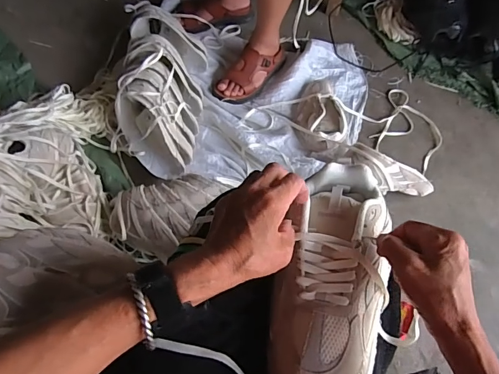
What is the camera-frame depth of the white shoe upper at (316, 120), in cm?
120.8
